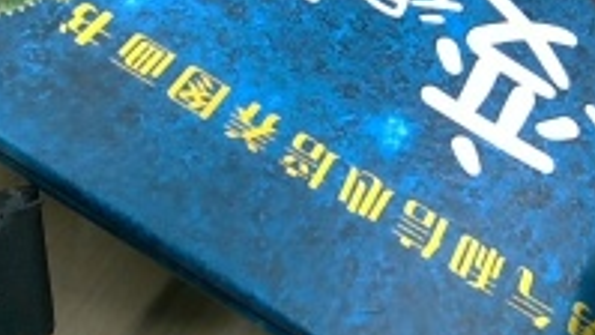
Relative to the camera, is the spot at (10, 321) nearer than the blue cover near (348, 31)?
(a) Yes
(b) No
(a)
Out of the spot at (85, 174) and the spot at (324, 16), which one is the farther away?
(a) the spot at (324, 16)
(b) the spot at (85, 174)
(a)
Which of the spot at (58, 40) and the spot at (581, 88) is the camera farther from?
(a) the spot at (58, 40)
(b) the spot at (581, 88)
(b)
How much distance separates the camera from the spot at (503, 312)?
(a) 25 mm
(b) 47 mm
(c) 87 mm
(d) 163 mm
(c)
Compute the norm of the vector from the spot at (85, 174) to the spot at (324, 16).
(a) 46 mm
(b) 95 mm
(a)
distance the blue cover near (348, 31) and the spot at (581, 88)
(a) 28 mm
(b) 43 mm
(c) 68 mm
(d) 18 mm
(b)
